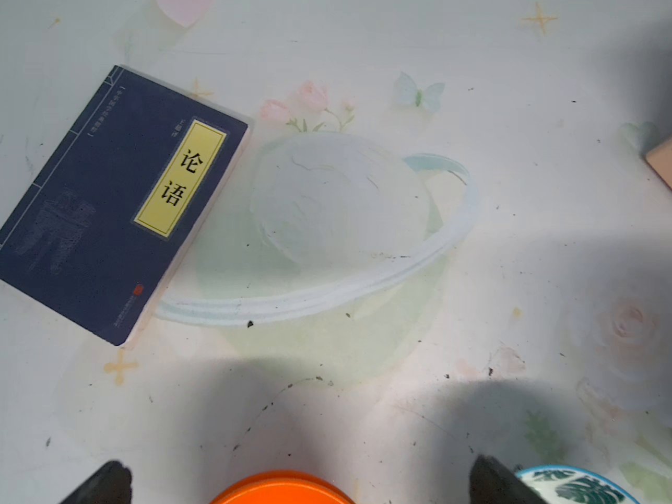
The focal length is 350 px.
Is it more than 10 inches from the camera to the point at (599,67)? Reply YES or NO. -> YES
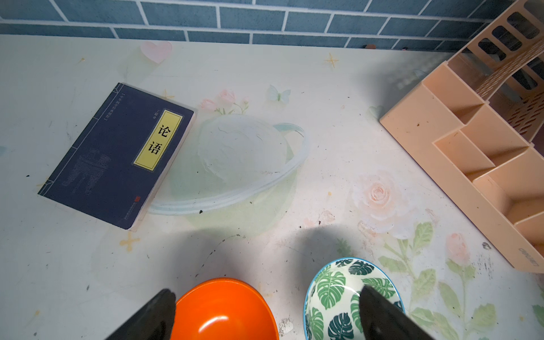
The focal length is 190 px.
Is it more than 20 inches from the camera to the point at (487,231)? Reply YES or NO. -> NO
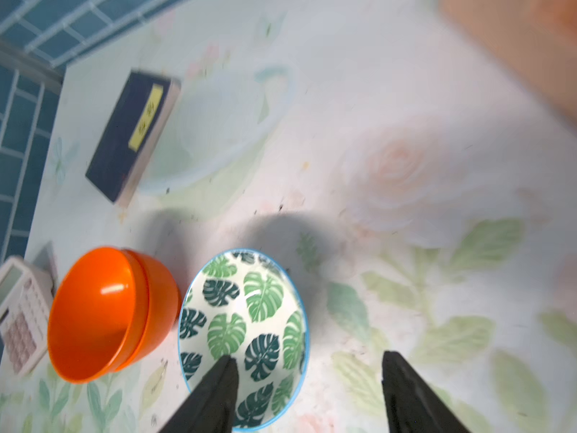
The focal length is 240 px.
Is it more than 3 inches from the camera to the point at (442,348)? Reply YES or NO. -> YES
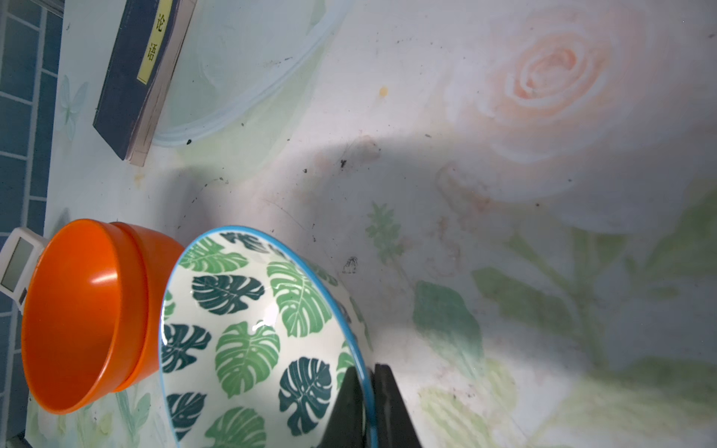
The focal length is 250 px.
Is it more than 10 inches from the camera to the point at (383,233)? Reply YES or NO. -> NO
